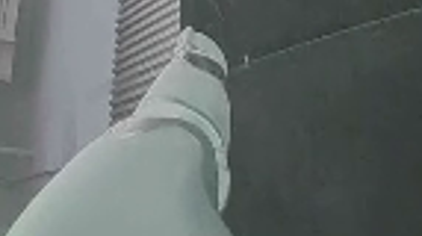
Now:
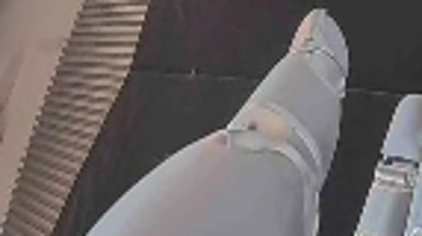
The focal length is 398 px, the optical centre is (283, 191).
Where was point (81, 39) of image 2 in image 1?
[125, 75]
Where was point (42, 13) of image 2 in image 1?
[81, 65]
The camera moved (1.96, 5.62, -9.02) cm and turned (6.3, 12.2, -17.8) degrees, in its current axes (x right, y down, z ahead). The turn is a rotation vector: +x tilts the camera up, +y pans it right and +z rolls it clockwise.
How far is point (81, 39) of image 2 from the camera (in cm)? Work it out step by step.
In image 1: (125, 75)
Lens distortion: too large to triangulate
Depth by eye: about 142.8 cm
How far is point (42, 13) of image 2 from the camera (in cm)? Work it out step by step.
In image 1: (81, 65)
Lens distortion: too large to triangulate
Depth by eye: about 165.4 cm
